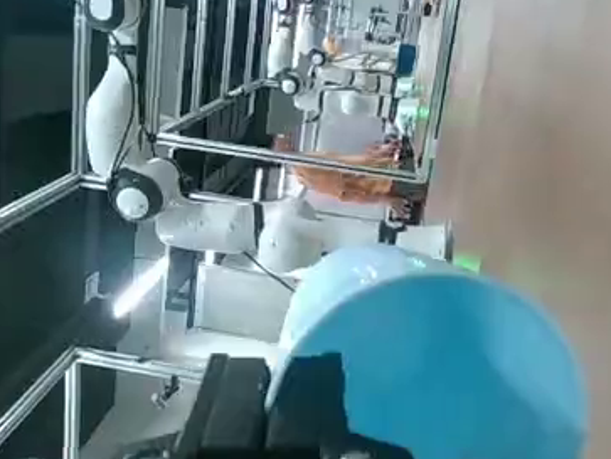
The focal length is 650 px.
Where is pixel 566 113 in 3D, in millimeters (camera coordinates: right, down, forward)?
(261, -117, 640)

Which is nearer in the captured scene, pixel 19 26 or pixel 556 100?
pixel 556 100

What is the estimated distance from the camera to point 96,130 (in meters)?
1.239

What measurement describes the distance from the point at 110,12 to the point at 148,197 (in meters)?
0.348

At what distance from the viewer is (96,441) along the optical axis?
4842 mm

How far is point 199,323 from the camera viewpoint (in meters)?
4.966

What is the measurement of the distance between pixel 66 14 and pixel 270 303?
240.9 cm

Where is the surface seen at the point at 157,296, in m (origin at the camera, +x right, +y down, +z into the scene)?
(-1.129, 0.507, 5.034)

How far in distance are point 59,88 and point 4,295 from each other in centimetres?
135.1

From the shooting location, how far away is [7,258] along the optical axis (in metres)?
3.988

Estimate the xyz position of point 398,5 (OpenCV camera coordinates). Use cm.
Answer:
(71.4, -173.0, 490.6)

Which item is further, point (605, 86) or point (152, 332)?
point (152, 332)

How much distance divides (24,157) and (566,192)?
3.946 meters

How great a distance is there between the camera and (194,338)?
16.472 feet

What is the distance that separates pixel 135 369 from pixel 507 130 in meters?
1.511

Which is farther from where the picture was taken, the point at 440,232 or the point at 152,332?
the point at 152,332

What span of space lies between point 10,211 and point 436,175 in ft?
3.716

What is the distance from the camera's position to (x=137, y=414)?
483.3 cm

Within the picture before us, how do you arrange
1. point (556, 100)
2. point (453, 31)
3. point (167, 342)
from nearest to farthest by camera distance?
point (556, 100), point (453, 31), point (167, 342)

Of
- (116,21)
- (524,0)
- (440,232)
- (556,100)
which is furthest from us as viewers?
(440,232)

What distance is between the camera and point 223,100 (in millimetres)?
3334

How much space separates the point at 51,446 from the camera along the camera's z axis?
4.535 m

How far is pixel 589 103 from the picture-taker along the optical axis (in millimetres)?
566
